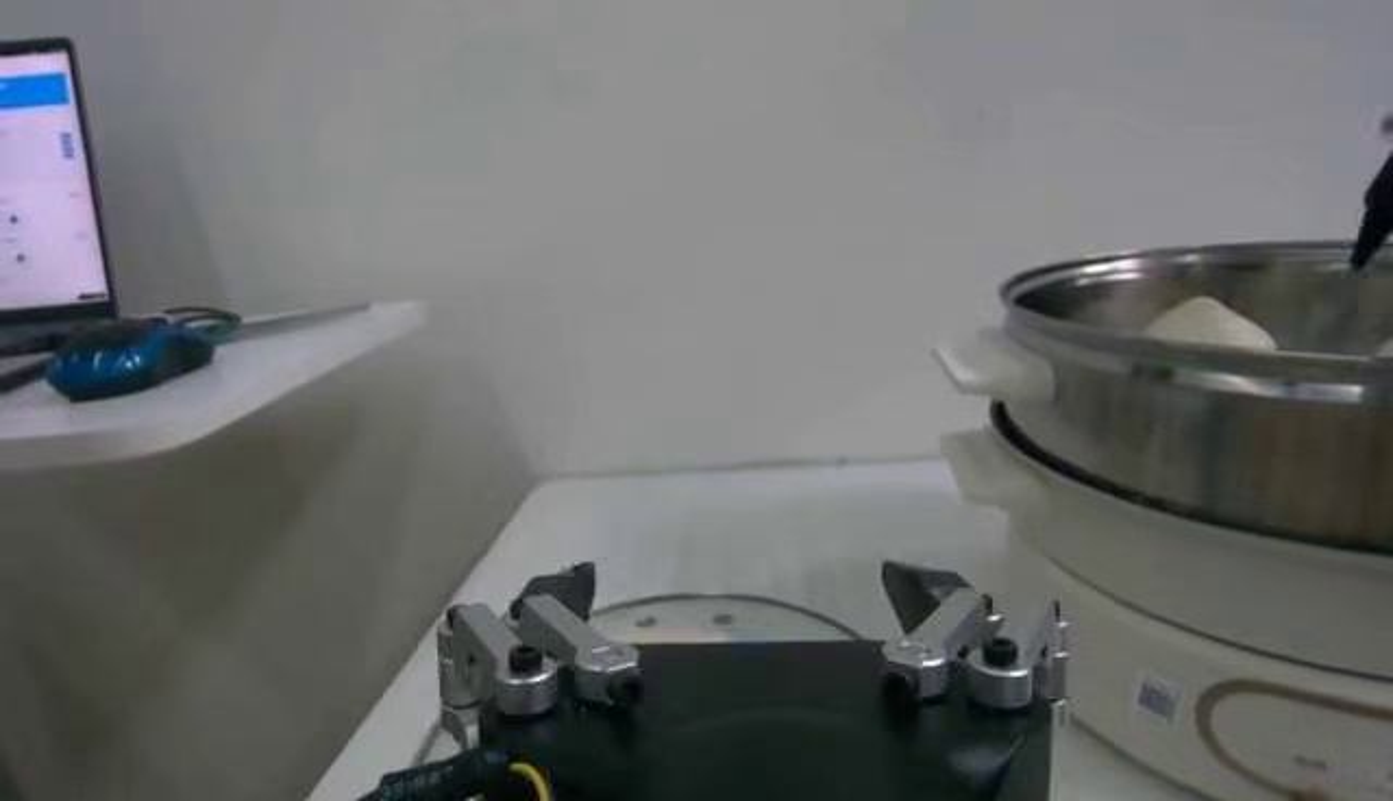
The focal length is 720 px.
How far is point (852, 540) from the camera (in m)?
0.591
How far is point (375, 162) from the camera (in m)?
0.674
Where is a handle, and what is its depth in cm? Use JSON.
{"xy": [993, 368], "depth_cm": 35.8}
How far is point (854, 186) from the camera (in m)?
0.653
